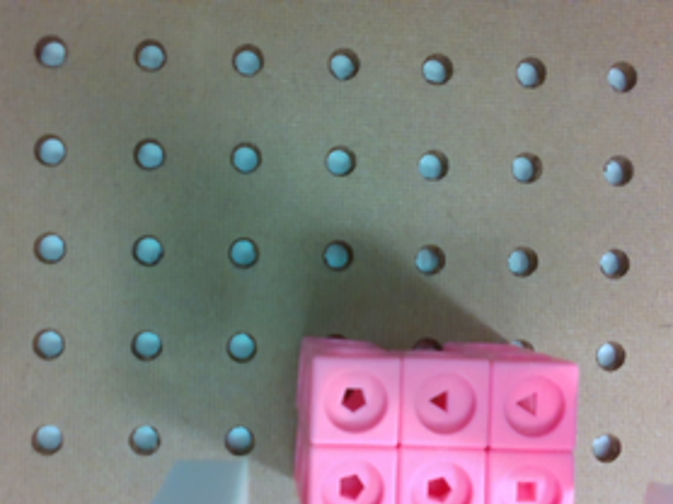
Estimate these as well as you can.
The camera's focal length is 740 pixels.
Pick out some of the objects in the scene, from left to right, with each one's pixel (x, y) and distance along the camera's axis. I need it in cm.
pink plastic block: [349, 393]; 16.8 cm
pink plastic block: [444, 396]; 16.6 cm
pink plastic block: [533, 405]; 16.8 cm

